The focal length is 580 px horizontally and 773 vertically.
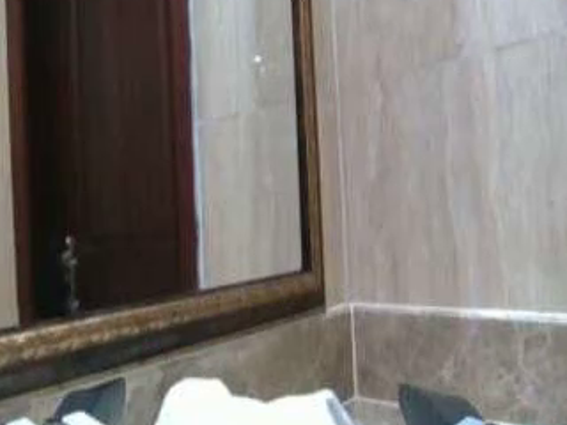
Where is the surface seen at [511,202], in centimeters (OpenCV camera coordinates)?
(32.5, -1.1, 86.0)

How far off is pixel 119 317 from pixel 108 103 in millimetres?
1050

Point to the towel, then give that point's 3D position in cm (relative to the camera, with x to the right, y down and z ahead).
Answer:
(247, 422), at (-3.5, 14.7, 53.9)

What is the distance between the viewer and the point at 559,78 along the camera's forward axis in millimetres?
823

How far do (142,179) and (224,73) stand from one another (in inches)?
15.66

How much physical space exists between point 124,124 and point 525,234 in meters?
1.040

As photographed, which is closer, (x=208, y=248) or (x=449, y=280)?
(x=449, y=280)

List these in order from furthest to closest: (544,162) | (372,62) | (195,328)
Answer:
(372,62), (544,162), (195,328)

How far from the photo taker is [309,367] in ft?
2.942

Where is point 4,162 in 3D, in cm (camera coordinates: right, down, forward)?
(-87.0, -11.8, 172.2)

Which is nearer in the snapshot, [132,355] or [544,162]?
[132,355]

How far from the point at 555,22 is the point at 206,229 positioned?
2.283 feet

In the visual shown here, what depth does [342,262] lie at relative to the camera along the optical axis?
39.92 inches

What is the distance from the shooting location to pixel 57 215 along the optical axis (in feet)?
5.559

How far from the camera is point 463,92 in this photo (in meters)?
0.905

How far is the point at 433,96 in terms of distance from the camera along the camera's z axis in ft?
3.057

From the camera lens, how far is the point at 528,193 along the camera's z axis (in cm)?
84.5

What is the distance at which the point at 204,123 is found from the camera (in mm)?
1219
